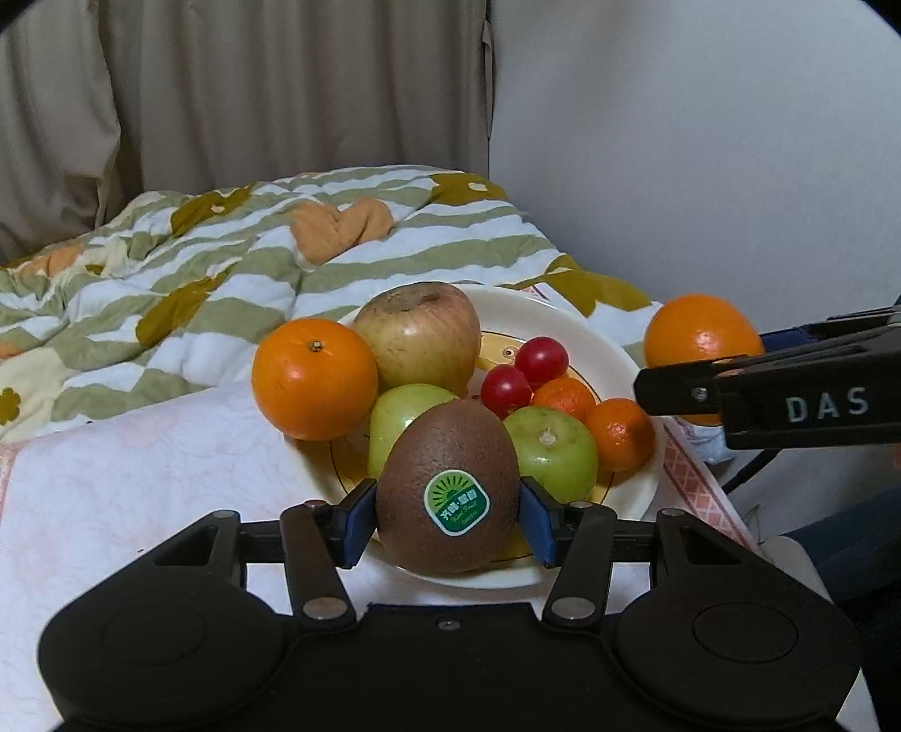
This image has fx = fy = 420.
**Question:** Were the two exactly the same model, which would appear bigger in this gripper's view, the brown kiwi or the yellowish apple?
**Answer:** the brown kiwi

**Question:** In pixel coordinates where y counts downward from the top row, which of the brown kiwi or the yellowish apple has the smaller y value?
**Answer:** the yellowish apple

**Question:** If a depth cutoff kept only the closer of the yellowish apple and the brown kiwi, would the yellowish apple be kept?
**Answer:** no

